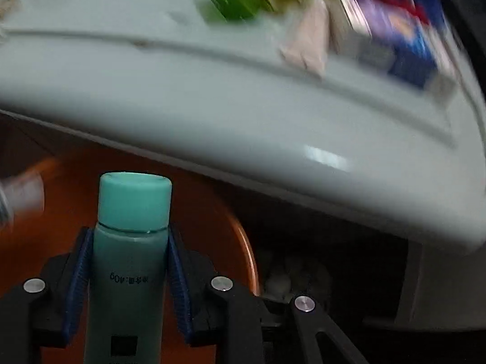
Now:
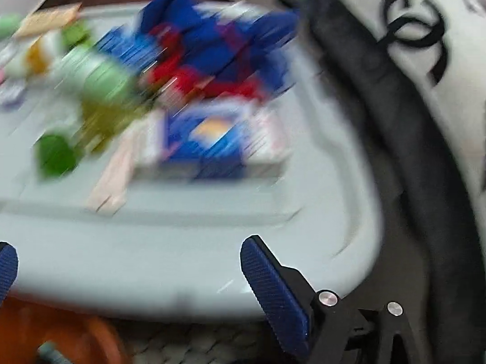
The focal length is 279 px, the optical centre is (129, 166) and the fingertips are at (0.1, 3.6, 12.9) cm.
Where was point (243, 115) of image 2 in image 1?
[420, 30]
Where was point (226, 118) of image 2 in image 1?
[409, 25]
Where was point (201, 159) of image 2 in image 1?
[402, 53]
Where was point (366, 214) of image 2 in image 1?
out of view
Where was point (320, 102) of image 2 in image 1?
[458, 54]
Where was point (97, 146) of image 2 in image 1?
[275, 6]
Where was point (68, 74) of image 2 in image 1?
out of view
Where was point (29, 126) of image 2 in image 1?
out of view
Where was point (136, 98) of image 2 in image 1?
out of view
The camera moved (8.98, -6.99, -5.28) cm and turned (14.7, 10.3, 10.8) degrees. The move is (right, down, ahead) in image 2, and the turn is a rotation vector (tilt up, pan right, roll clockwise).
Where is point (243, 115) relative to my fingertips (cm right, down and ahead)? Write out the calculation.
In image 1: (420, 30)
Lens distortion: too large to triangulate
Depth: about 21.8 cm
Right of the camera: about 9.6 cm
Down from the camera: about -4.3 cm
From the fingertips = (right, down, depth) - fingertips = (9.6, -4.3, 21.8) - (0.1, 3.6, 12.9) = (9.5, -7.9, 8.9) cm
Between the fingers? no
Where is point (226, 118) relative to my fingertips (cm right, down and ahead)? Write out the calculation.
In image 1: (409, 25)
Lens distortion: too large to triangulate
Depth: about 21.9 cm
Right of the camera: about 8.0 cm
Down from the camera: about -4.0 cm
From the fingertips = (right, down, depth) - fingertips = (8.0, -4.0, 21.9) - (0.1, 3.6, 12.9) = (7.9, -7.6, 9.0) cm
Between the fingers? no
